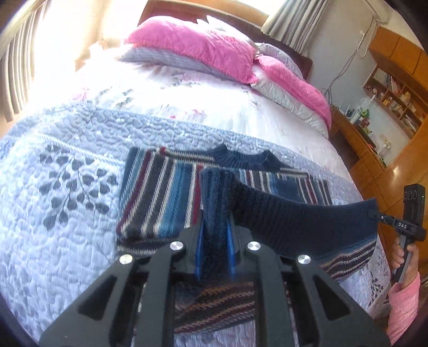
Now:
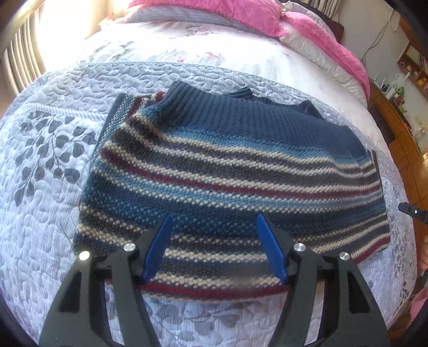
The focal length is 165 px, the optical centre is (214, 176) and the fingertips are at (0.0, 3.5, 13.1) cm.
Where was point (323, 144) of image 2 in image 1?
[279, 187]
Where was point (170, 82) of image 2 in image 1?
[168, 137]
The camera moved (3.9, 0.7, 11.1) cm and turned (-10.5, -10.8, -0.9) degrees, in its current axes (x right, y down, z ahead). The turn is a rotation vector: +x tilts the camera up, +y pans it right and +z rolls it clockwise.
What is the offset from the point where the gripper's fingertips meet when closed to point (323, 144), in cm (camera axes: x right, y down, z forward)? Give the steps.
In image 1: (279, 187)
Lens distortion: large, but it has little effect on this depth
Without the rotation = (279, 187) rotated by (10.5, 10.8, 0.9) degrees = (319, 158)
Parallax in y = 158 − 144 = 14 px
Pixels from centre = 158 − 176 = -18 px
Depth = (focal length × move down − pixels from centre × move ahead) ÷ parallax = (165 × 0.7 − (-18) × 11.1) ÷ 14 = (115.5 − (-199.8)) ÷ 14 = 315.3 ÷ 14 = 22.5 cm
Right of the camera ≈ 18.0 cm
Down from the camera ≈ -5.3 cm
From the fingertips = (right, down, depth) − fingertips = (18.0, -5.3, 22.5) − (0.0, 3.5, 13.1) = (18.0, -8.8, 9.4) cm
Between the fingers? no
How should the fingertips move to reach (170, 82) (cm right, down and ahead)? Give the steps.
In image 1: (168, 137)
Lens distortion: too large to triangulate
Estimated depth ≈ 24.7 cm
Right of the camera ≈ -7.7 cm
Down from the camera ≈ -16.5 cm
From the fingertips = (right, down, depth) − fingertips = (-7.7, -16.5, 24.7) − (0.0, 3.5, 13.1) = (-7.7, -20.0, 11.6) cm
Between the fingers? no
